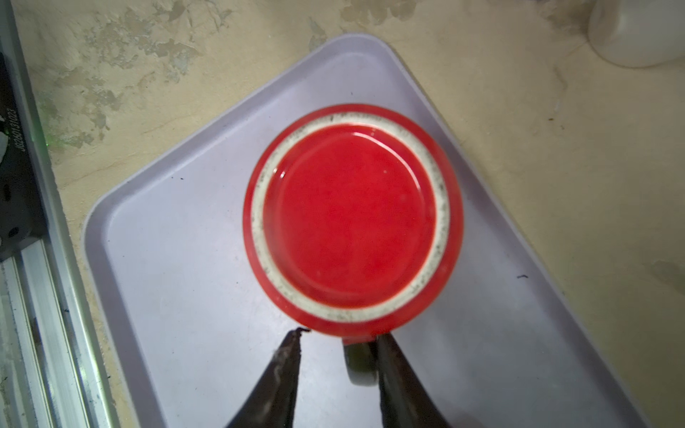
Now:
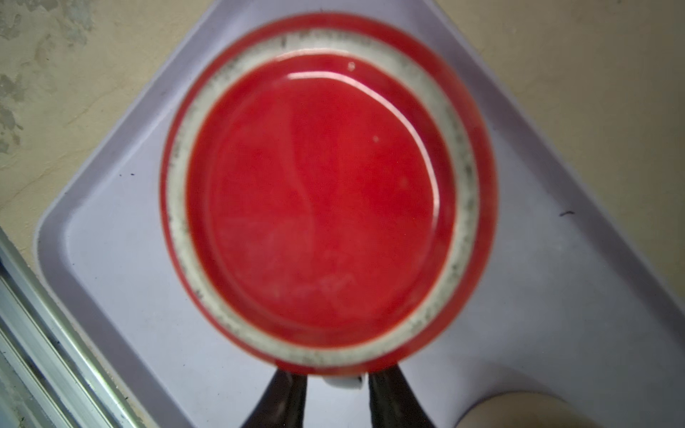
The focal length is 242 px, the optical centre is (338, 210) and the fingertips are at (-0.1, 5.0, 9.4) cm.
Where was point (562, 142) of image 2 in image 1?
[521, 219]
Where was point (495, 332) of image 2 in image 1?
[455, 375]
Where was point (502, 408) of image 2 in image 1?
out of view
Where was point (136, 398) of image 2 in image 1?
[125, 381]
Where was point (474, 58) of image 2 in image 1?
[456, 146]
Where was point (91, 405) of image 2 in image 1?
[73, 379]
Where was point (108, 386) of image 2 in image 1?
[95, 361]
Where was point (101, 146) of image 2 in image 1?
[168, 153]
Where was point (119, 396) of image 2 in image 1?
[102, 373]
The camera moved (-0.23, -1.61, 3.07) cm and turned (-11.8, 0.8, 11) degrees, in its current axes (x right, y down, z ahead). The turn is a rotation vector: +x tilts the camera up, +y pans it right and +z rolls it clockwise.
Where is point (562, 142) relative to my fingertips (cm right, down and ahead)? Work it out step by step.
Same point in image 1: (521, 219)
Lens distortion: small
Without the rotation = (521, 219) rotated by (11.8, -0.8, -11) degrees = (514, 133)
Parallax in x = 514 - 562 = -48 px
Pixels from centre = 514 - 338 = 176 px
Depth = (focal length * move right - pixels from centre * move ahead) / parallax = (242 * (-0.23) - 176 * 3.07) / (-48) = (-55.66 - 540.32) / (-48) = -595.98 / (-48) = 12.4 cm
Right of the camera ≈ 11.6 cm
Down from the camera ≈ -3.3 cm
Offset = (right, down, depth) - fingertips = (11.6, -3.3, 12.4) - (-0.1, 5.0, 9.4) = (11.7, -8.3, 3.0) cm
If I closed now, would that point be between the fingertips? no
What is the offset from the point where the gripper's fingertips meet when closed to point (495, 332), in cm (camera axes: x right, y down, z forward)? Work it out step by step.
Same point in image 1: (455, 375)
Lens distortion: small
Without the rotation = (455, 375) rotated by (11.8, -0.8, -11) degrees = (462, 288)
Parallax in y = 288 - 332 = -44 px
Pixels from centre = 288 - 210 = 78 px
Depth = (focal length * move down - pixels from centre * move ahead) / parallax = (242 * (-1.61) - 78 * 3.07) / (-44) = (-389.62 - 239.46) / (-44) = -629.08 / (-44) = 14.3 cm
Right of the camera ≈ 9.3 cm
Down from the camera ≈ 6.8 cm
Offset = (right, down, depth) - fingertips = (9.3, 6.8, 14.3) - (-0.1, 5.0, 9.4) = (9.4, 1.8, 4.9) cm
If I closed now, would that point be between the fingertips? no
